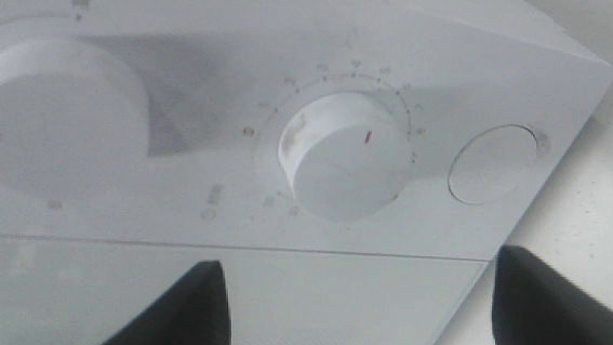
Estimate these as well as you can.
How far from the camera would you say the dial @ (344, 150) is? 14.8 centimeters
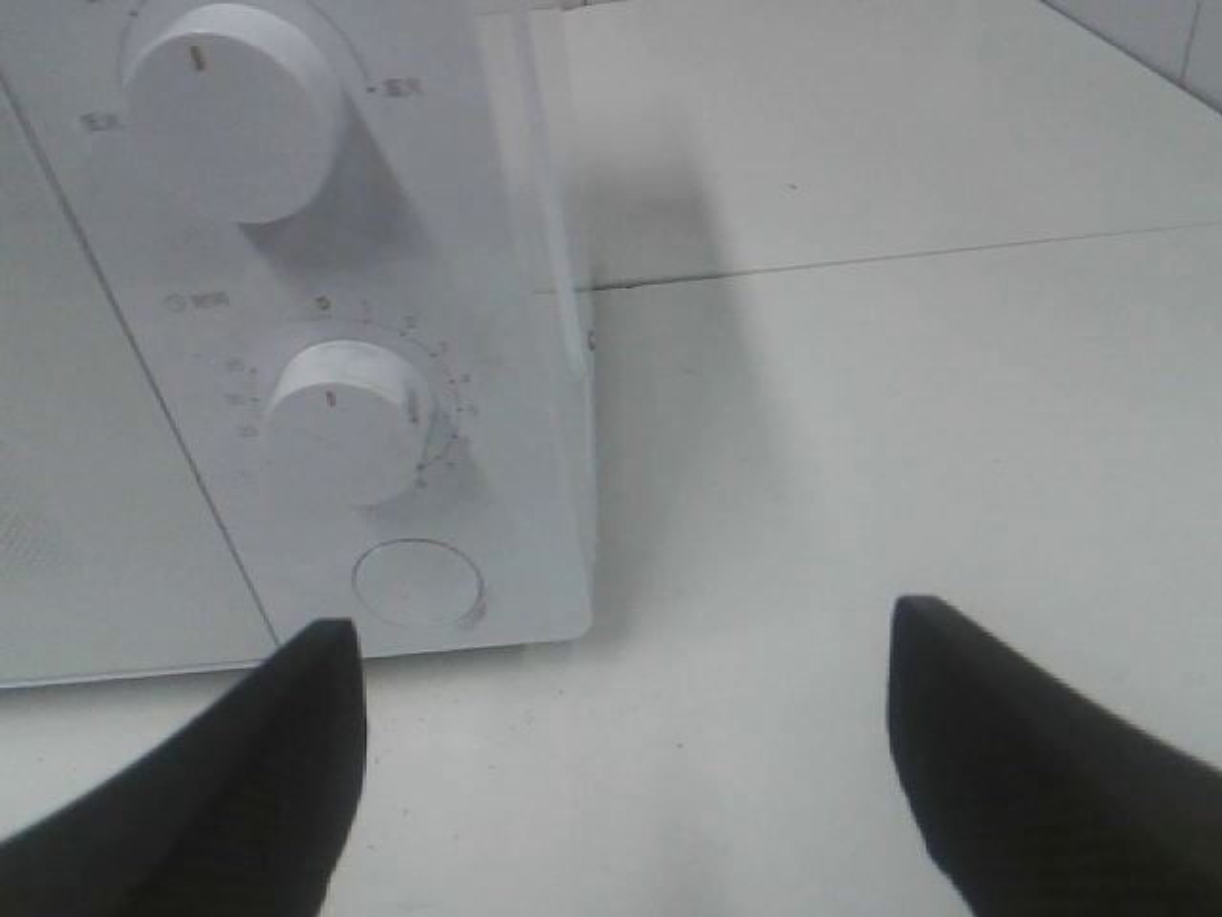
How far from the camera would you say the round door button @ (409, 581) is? 26.8 centimeters
